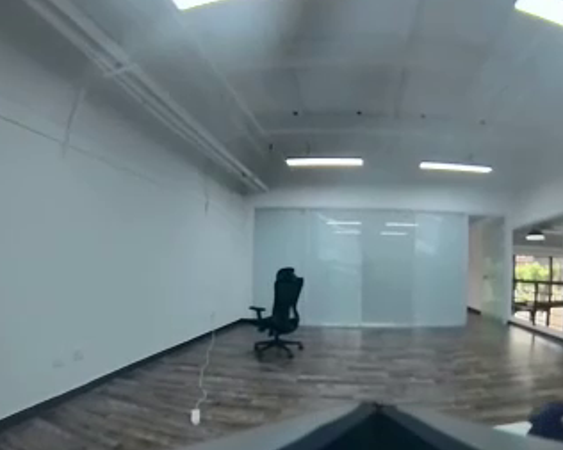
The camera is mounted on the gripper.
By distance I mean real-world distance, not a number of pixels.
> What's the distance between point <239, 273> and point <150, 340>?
approx. 2.12 m
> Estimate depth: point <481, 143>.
approx. 3.78 m
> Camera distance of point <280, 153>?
approx. 5.28 m
